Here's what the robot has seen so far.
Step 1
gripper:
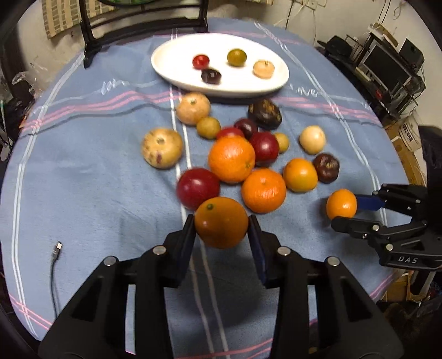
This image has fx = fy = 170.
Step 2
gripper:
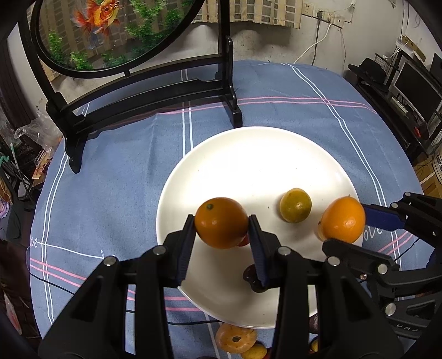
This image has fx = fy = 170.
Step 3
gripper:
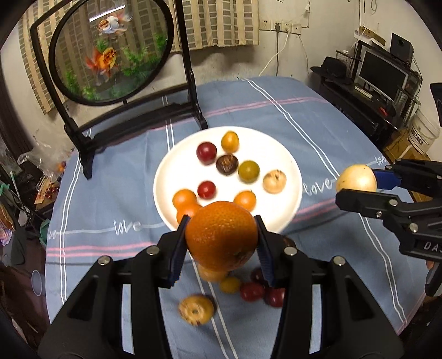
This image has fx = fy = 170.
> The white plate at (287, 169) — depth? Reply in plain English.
Close to 29.6cm.
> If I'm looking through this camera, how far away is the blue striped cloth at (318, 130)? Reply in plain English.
It's roughly 37.3cm from the lens.
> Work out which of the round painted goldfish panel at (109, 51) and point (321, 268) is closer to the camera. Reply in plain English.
Point (321, 268) is nearer the lens.
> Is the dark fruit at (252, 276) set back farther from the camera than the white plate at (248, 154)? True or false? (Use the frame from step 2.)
False
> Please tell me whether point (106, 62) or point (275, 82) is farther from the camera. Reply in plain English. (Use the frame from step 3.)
Looks like point (275, 82).
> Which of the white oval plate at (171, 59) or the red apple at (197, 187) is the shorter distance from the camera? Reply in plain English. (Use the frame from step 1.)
It's the red apple.
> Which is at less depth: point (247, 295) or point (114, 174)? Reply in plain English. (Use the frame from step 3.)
It looks like point (247, 295) is nearer.
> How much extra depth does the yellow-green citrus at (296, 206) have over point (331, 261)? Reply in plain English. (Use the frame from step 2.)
Around 10.8cm, I think.
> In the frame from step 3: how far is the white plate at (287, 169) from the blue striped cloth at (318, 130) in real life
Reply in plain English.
18.0cm or so.
